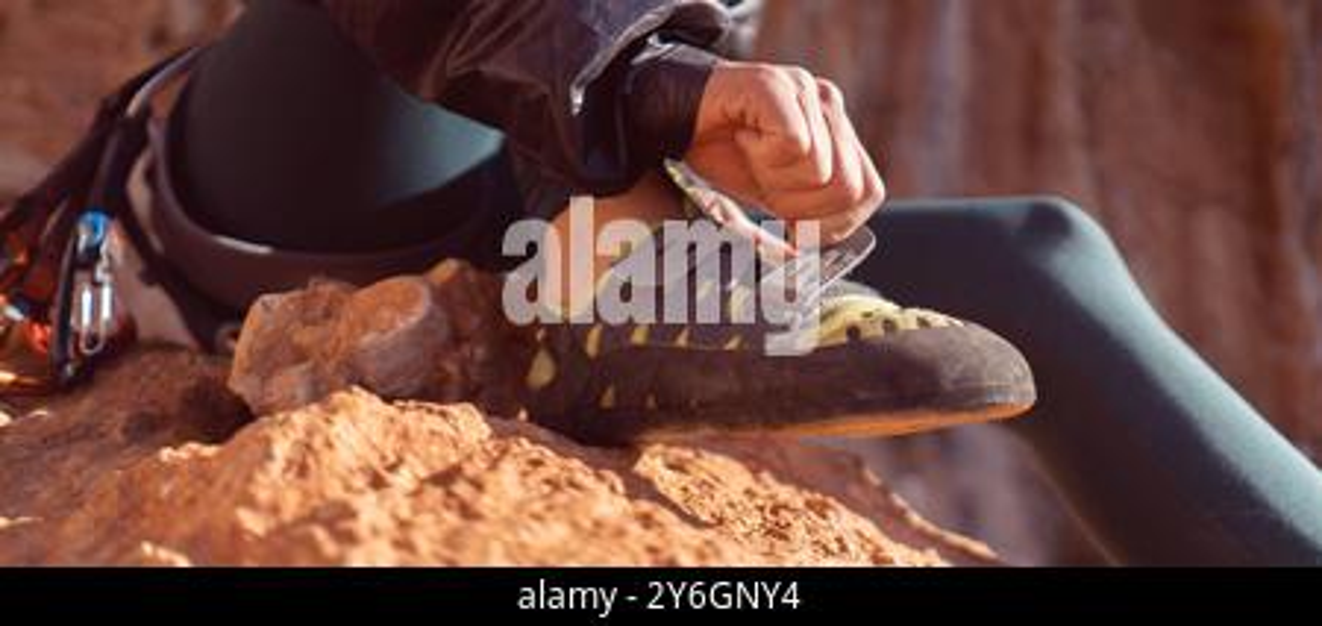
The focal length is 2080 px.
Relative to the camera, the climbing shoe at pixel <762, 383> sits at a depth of 97.5 cm.
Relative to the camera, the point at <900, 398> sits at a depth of 94.8 cm.
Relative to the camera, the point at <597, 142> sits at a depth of 98.2 cm.
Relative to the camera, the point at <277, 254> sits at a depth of 120.3 cm.
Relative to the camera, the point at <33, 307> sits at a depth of 122.3 cm.
